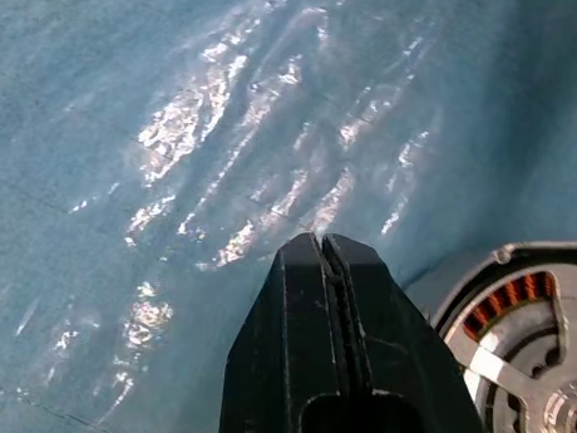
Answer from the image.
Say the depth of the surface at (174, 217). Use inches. 5.3
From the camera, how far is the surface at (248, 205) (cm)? 14.1
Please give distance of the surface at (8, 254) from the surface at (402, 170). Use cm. 11.4
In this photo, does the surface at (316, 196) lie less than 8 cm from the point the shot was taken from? No
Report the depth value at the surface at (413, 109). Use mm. 158
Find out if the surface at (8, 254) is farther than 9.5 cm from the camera Yes
